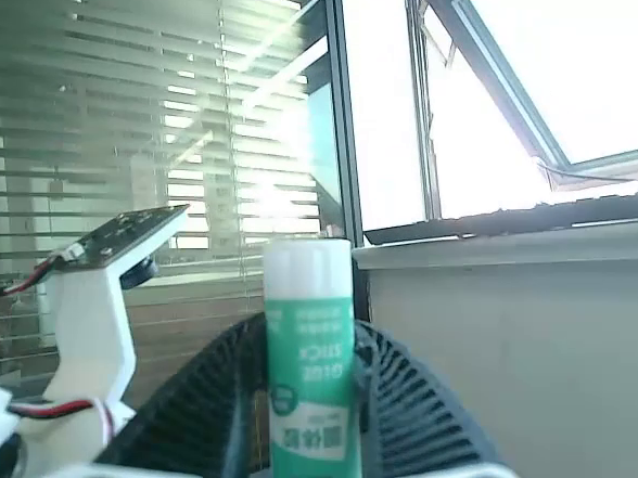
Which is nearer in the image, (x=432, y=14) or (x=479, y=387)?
(x=479, y=387)

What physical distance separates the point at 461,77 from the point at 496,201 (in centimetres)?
26.4

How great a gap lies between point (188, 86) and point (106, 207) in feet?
0.69

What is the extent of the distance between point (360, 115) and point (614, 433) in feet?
1.94

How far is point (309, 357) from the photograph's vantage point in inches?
4.35

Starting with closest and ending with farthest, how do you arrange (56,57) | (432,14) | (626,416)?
(626,416) < (56,57) < (432,14)

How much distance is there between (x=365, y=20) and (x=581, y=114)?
0.46m

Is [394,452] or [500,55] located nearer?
[394,452]

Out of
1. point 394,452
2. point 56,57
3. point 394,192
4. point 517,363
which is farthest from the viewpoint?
point 394,192

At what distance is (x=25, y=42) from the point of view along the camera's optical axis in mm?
616

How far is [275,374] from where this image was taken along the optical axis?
11.5 centimetres

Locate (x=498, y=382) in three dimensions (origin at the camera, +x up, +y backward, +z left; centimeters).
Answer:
(-16.5, -55.8, -20.6)

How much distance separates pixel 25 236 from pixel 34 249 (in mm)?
18

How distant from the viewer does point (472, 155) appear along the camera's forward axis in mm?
974

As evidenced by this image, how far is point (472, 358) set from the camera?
0.59 meters

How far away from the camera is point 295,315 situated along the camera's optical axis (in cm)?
11.2

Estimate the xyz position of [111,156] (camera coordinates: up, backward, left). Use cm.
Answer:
(10.8, -65.5, 27.3)

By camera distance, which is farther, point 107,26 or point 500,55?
point 500,55

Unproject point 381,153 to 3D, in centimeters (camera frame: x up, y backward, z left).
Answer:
(15.0, -85.3, -10.9)

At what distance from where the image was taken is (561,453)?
49.5 centimetres

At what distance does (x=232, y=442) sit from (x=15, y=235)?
0.61m

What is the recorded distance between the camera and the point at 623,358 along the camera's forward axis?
43.4 centimetres

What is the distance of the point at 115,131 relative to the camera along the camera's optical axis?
2.166ft
